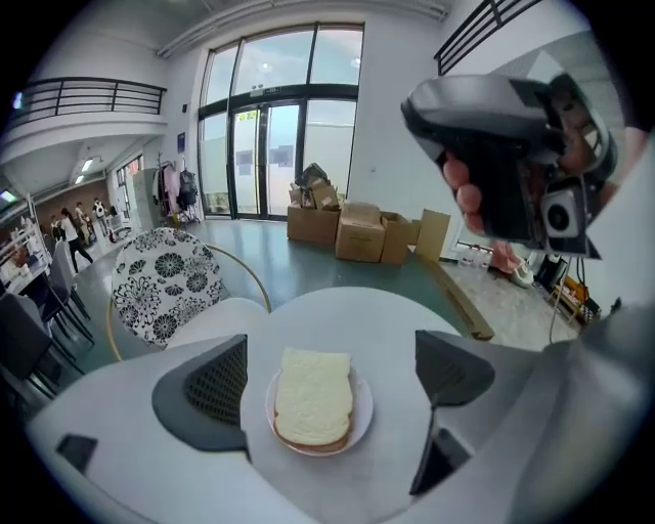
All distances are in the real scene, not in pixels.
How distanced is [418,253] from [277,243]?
2.48 metres

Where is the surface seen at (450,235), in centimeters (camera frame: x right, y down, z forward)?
(241.1, -50.7, 258.9)

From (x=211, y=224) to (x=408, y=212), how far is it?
407.4 cm

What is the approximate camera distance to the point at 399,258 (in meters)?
1.91

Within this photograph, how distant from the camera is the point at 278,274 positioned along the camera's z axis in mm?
1649

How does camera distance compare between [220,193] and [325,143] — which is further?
[220,193]

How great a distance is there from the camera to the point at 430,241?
253.3 cm

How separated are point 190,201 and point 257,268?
2468 mm

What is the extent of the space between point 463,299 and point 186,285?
2.44 meters

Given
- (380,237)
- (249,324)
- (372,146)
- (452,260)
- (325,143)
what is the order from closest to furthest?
(249,324) < (380,237) < (372,146) < (325,143) < (452,260)

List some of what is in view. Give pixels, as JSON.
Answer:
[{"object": "small white plate", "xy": [362, 411]}]

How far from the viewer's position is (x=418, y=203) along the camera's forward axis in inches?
95.80

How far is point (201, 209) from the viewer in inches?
119.80

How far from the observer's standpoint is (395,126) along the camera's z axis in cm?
191.1

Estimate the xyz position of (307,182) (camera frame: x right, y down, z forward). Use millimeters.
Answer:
(-335, -1212, 2212)

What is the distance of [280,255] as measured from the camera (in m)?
2.02

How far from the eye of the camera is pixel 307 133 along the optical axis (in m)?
2.35

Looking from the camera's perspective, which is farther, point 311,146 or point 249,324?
point 311,146
